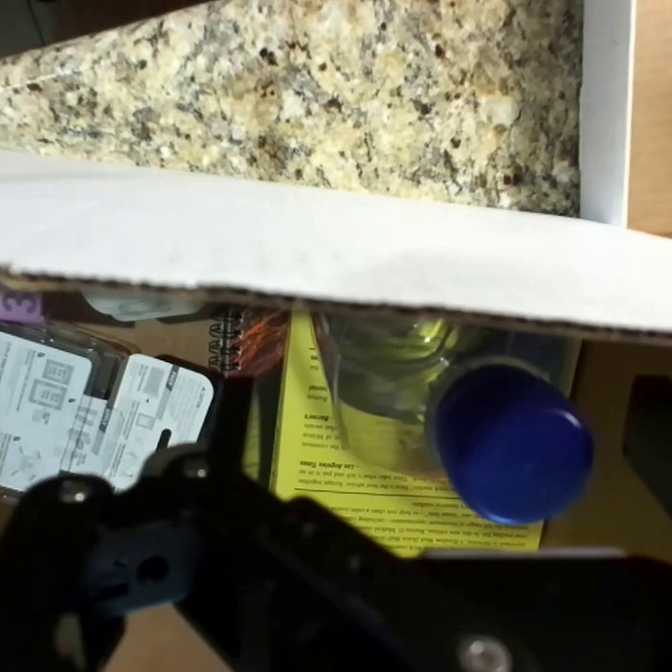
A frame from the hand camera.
compared to the yellow booklet at pixel (x=408, y=510), is the blue cap at pixel (x=511, y=440) farther from or closer to the camera?
Closer

Quick one: the blue cap at pixel (x=511, y=440) narrower than 2 inches? Answer yes or no.
Yes

Is the bottle at pixel (x=453, y=412) a place that the yellow booklet at pixel (x=408, y=510) reaches by moving closer to the camera or farther from the camera?
Closer

Horizontally speaking, does the blue cap at pixel (x=511, y=440) need to move left or right to be in the middle of the image?
Left

If the camera stays put, does the bottle at pixel (x=453, y=412) need to go right or left to end up horizontally centred?
Left

